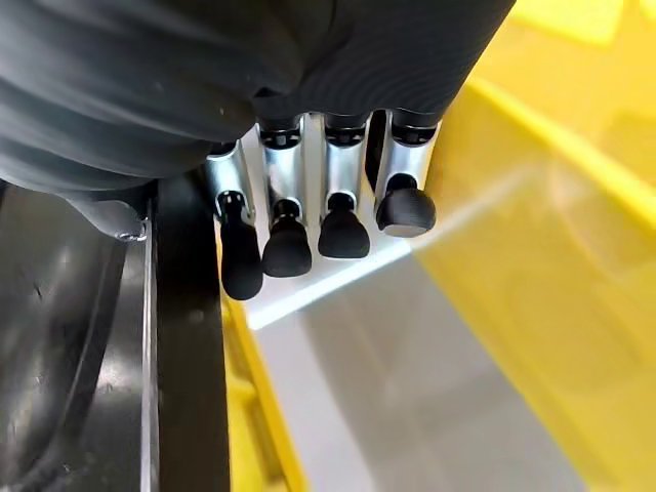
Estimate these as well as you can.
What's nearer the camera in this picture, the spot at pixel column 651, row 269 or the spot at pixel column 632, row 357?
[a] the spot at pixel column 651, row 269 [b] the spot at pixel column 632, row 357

a

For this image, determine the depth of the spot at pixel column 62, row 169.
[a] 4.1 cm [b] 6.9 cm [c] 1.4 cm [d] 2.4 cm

b

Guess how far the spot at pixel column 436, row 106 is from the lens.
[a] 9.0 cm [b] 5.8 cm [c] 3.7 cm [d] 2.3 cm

a

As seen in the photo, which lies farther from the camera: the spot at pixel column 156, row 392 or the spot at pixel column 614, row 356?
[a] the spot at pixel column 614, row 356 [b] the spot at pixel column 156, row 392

a

